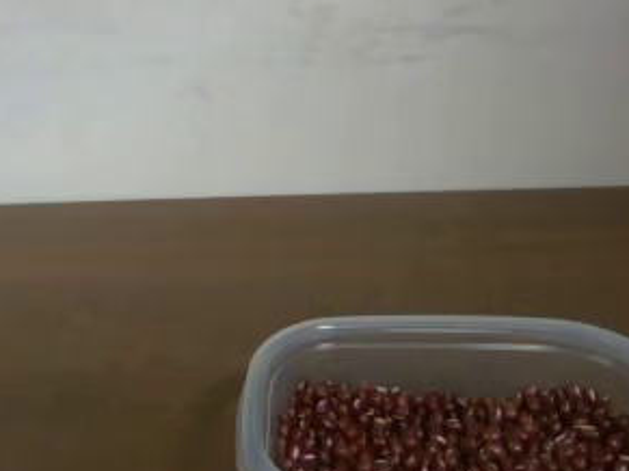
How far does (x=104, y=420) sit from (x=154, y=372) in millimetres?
48

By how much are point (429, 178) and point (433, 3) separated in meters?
0.142

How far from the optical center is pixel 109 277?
0.503m

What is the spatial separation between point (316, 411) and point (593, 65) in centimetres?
41.1

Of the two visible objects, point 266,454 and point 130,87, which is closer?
point 266,454

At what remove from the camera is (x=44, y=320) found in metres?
0.451

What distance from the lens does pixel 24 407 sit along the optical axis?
1.213 feet

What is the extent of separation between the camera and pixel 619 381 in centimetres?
30.6

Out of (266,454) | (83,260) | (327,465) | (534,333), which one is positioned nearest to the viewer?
(266,454)

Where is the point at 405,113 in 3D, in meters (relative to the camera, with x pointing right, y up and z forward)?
(0.070, 0.099, 0.606)

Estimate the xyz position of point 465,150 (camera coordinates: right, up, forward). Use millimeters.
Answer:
(119, 69, 621)

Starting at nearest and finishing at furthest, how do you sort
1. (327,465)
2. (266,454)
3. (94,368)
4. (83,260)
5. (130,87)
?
(266,454), (327,465), (94,368), (83,260), (130,87)

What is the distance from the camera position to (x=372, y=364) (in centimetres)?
32.1

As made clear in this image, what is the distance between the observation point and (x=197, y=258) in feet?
1.744

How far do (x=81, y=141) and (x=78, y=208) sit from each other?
6.1cm

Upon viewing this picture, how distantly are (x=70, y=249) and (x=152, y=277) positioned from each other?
0.292ft

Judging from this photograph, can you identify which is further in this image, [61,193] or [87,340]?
[61,193]

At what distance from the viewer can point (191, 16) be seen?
0.563 metres

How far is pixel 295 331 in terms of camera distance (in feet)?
1.019

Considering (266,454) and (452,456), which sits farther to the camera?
(452,456)

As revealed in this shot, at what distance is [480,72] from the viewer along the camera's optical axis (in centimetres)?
59.4

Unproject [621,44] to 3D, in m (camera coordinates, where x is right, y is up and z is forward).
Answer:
(0.222, 0.142, 0.588)
